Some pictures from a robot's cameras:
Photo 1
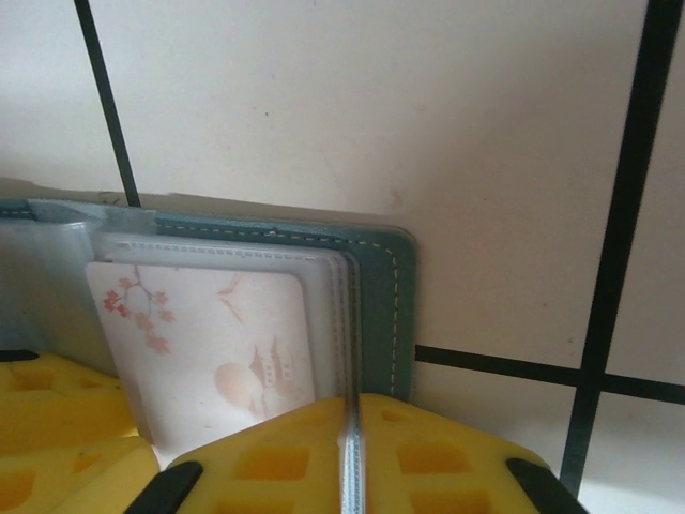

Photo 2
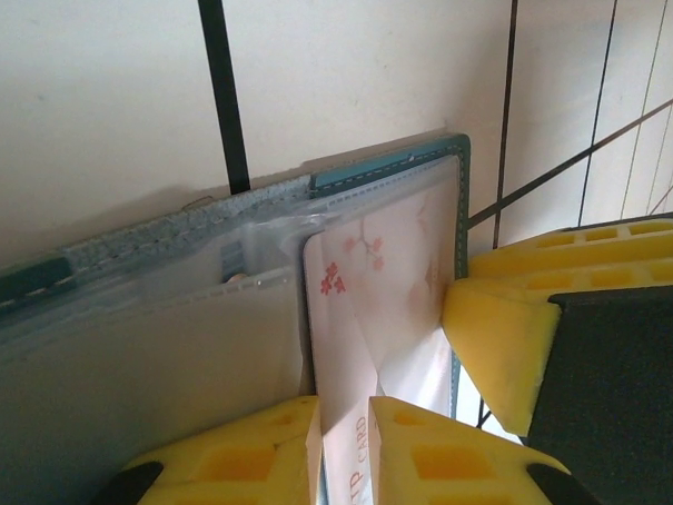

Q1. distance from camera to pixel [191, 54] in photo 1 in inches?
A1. It's about 3.1 in away.

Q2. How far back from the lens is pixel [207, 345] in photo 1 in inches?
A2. Pixel [207, 345] in photo 1 sits about 3.7 in away.

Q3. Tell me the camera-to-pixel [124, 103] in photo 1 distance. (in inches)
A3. 3.5 in, roughly.

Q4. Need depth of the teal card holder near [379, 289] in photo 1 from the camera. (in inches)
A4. Somewhere near 3.2 in.

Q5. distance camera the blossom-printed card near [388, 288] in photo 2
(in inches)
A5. Maybe 4.2 in.

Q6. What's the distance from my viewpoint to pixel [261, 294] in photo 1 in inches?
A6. Estimated at 3.3 in.

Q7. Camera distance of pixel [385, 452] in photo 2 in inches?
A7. Close to 2.6 in.

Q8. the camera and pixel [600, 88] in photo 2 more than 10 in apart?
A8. no

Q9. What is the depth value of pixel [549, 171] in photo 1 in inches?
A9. I'd estimate 2.6 in.

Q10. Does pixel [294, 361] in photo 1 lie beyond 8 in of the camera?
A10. no

